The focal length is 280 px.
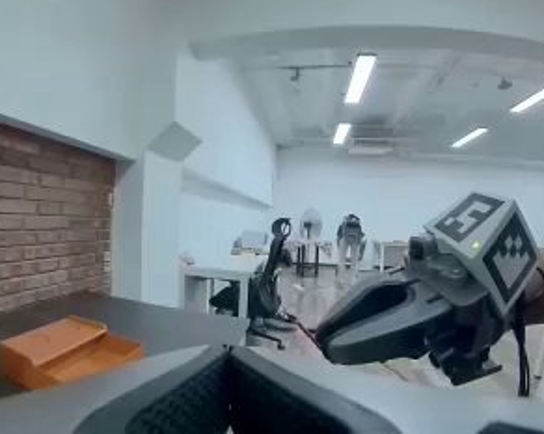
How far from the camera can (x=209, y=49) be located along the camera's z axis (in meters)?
1.562

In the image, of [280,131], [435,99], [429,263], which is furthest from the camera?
[280,131]

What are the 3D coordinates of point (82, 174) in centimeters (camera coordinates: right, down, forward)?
(-90.3, -20.6, 115.8)

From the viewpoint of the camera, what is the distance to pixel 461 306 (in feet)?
0.640

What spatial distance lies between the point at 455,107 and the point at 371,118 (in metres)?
1.572

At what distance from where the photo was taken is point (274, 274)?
7.975ft

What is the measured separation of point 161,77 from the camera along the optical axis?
1.377m

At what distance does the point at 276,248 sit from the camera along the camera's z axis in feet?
7.664

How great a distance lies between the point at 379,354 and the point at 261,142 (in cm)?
478.4

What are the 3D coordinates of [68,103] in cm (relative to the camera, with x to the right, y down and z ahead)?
(-79.3, -45.4, 88.5)

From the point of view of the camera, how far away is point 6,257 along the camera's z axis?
758 millimetres

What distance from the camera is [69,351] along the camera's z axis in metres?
0.539

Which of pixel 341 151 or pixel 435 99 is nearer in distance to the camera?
pixel 435 99

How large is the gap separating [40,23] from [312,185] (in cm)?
552.2

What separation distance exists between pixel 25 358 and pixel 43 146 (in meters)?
0.891

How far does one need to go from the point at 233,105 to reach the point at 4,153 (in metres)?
2.786

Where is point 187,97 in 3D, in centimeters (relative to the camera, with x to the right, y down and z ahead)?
(-47.9, -69.7, 150.1)

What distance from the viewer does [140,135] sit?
1.385m

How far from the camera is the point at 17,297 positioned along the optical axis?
2.614 ft

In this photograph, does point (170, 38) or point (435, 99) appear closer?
point (170, 38)

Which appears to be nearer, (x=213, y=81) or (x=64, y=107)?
(x=64, y=107)

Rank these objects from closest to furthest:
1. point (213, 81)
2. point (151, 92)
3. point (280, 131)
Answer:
1. point (151, 92)
2. point (213, 81)
3. point (280, 131)

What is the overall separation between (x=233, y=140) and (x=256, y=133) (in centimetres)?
120.8
